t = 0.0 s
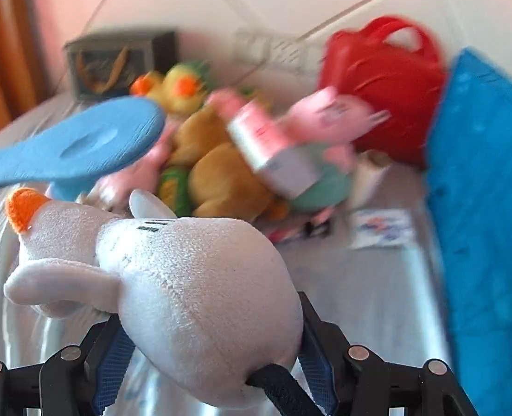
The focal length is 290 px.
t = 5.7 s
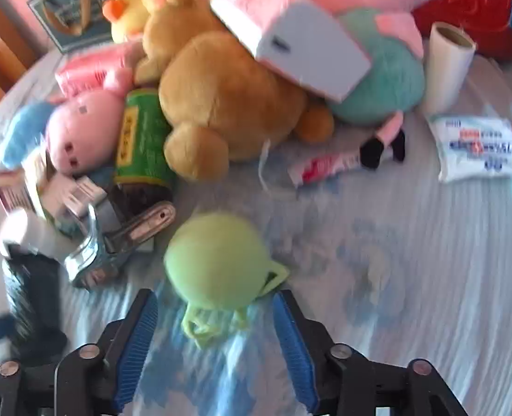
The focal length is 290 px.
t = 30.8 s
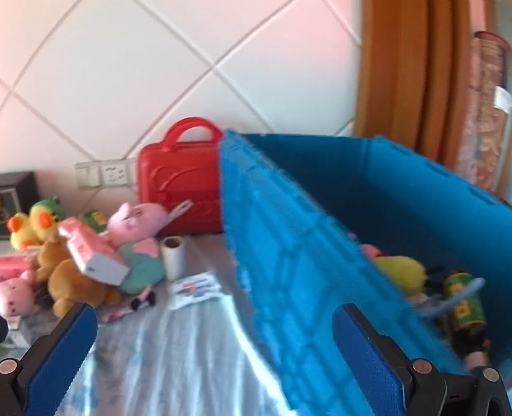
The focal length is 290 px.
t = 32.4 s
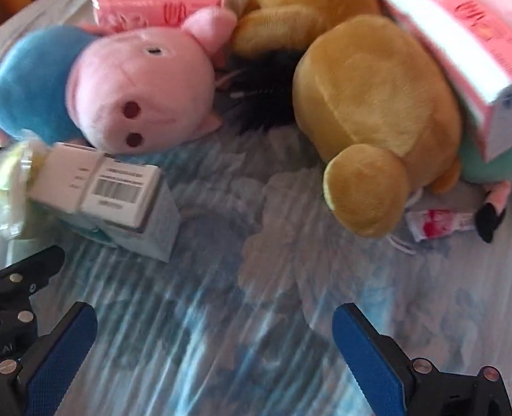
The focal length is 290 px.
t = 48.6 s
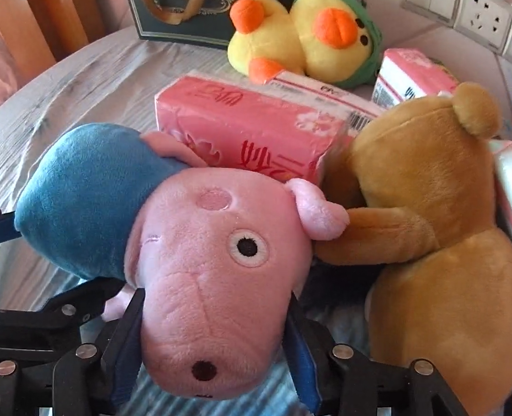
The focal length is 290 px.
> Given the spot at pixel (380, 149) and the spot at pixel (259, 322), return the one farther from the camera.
spot at pixel (380, 149)
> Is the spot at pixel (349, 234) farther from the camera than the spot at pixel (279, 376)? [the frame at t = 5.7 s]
Yep
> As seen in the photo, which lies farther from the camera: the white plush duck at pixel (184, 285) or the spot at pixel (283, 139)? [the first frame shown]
spot at pixel (283, 139)
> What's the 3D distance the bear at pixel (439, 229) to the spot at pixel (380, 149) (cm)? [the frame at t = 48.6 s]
4.5
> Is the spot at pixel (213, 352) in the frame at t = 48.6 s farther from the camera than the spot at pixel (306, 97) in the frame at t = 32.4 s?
Nope
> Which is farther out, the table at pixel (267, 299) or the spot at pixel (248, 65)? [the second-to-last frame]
spot at pixel (248, 65)
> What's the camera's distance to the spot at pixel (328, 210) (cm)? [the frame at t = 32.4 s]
17.9
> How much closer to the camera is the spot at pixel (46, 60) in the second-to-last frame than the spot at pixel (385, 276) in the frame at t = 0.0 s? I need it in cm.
24.9
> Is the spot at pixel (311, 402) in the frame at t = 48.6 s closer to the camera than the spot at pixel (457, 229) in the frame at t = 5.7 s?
Yep
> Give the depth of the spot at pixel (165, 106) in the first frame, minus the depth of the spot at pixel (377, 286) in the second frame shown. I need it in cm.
28.9
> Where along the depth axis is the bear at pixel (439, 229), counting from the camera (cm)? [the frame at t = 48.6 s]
10.6
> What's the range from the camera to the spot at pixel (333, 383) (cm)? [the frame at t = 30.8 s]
19.2
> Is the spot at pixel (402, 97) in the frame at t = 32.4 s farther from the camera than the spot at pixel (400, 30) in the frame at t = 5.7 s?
Nope
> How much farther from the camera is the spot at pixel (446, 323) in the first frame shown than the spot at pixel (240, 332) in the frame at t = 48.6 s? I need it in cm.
22.9
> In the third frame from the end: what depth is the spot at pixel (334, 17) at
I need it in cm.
71.0
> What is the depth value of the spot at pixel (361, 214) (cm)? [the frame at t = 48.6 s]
11.9
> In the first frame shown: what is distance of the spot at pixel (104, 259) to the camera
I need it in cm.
8.9
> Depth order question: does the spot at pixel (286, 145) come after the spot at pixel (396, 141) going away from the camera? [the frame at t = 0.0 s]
Nope
